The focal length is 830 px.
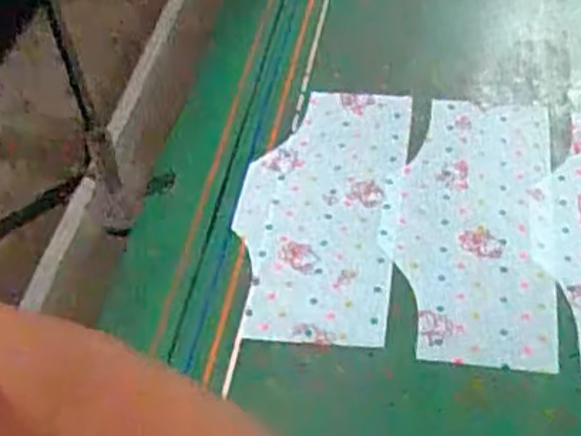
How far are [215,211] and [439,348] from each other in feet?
0.772

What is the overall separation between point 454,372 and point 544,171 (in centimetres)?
22.2

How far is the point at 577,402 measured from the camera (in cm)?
56.0

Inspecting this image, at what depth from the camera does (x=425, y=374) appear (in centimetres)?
58.7

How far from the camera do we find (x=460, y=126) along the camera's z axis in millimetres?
764

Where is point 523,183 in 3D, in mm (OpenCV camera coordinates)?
(199, -30, 705)

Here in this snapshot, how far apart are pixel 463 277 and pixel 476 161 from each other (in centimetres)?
13.5

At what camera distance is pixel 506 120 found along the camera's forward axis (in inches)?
29.94

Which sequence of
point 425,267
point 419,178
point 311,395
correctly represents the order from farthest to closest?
1. point 419,178
2. point 425,267
3. point 311,395

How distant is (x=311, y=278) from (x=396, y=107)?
0.221 m

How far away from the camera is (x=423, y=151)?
741mm

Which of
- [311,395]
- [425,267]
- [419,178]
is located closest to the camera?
[311,395]

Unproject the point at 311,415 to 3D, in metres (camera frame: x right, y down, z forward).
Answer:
(0.014, 0.138, 0.577)

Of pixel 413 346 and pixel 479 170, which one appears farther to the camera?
pixel 479 170

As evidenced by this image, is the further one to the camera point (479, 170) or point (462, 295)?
point (479, 170)

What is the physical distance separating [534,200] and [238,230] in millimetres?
250

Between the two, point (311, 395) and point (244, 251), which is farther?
point (244, 251)

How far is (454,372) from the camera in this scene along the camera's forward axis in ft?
1.922

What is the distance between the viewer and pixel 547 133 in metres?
0.750

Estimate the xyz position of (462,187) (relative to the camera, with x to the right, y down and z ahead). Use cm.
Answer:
(14.8, -2.6, 71.3)

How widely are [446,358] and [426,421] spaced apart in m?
0.053

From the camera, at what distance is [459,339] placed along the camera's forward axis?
0.602 m

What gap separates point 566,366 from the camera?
0.579 m
